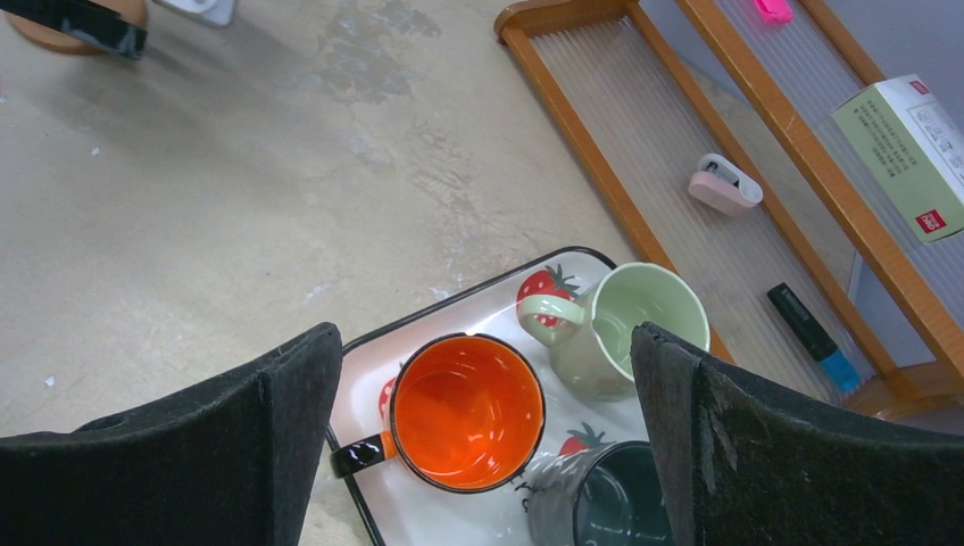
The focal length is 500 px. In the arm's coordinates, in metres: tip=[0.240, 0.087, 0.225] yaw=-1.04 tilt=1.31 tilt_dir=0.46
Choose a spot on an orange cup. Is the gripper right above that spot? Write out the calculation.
Orange cup: at (466, 404)
Going straight down, the gripper lands at: (409, 420)
Error right in the picture ~ 0.040 m
Error up in the picture ~ 0.013 m
Picture right, in the arm's axes = (cos(yaw), sin(yaw)) = (cos(-1.04), sin(-1.04)) = (0.506, -0.862)
Picture up, in the arm's axes = (-sin(yaw), cos(yaw)) = (0.862, 0.506)
Move = error right * picture right + error up * picture up = 0.040 * (0.506, -0.862) + 0.013 * (0.862, 0.506) = (0.031, -0.028) m
Target = tip + move = (0.240, 0.087) + (0.031, -0.028) = (0.271, 0.059) m
Distance to move = sqrt(0.031**2 + (-0.028)**2) = 0.042 m
Lined up (within 0.02 m)? 0.042 >= 0.02, so no
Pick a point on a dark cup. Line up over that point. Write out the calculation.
Dark cup: at (597, 506)
Going straight down, the gripper lands at: (409, 420)
Error right in the picture ~ 0.138 m
Error up in the picture ~ -0.055 m
Picture right, in the arm's axes = (cos(yaw), sin(yaw)) = (cos(-1.04), sin(-1.04)) = (0.506, -0.862)
Picture up, in the arm's axes = (-sin(yaw), cos(yaw)) = (0.862, 0.506)
Move = error right * picture right + error up * picture up = 0.138 * (0.506, -0.862) + (-0.055) * (0.862, 0.506) = (0.022, -0.147) m
Target = tip + move = (0.240, 0.087) + (0.022, -0.147) = (0.262, -0.060) m
Distance to move = sqrt(0.022**2 + (-0.147)**2) = 0.149 m
Lined up before the move (within 0.02 m)? 0.149 >= 0.02, so no
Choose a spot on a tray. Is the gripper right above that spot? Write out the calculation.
Tray: at (413, 514)
Going straight down, the gripper lands at: (409, 420)
Error right in the picture ~ 0.007 m
Error up in the picture ~ -0.060 m
Picture right, in the arm's axes = (cos(yaw), sin(yaw)) = (cos(-1.04), sin(-1.04)) = (0.506, -0.862)
Picture up, in the arm's axes = (-sin(yaw), cos(yaw)) = (0.862, 0.506)
Move = error right * picture right + error up * picture up = 0.007 * (0.506, -0.862) + (-0.060) * (0.862, 0.506) = (-0.048, -0.036) m
Target = tip + move = (0.240, 0.087) + (-0.048, -0.036) = (0.192, 0.051) m
Distance to move = sqrt((-0.048)**2 + (-0.036)**2) = 0.060 m
Lined up (within 0.02 m)? 0.060 >= 0.02, so no
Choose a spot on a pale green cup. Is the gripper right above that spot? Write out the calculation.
Pale green cup: at (640, 295)
Going straight down, the gripper lands at: (409, 420)
Error right in the picture ~ 0.156 m
Error up in the picture ~ 0.088 m
Picture right, in the arm's axes = (cos(yaw), sin(yaw)) = (cos(-1.04), sin(-1.04)) = (0.506, -0.862)
Picture up, in the arm's axes = (-sin(yaw), cos(yaw)) = (0.862, 0.506)
Move = error right * picture right + error up * picture up = 0.156 * (0.506, -0.862) + 0.088 * (0.862, 0.506) = (0.155, -0.090) m
Target = tip + move = (0.240, 0.087) + (0.155, -0.090) = (0.395, -0.003) m
Distance to move = sqrt(0.155**2 + (-0.090)**2) = 0.179 m
Lined up (within 0.02 m)? 0.179 >= 0.02, so no
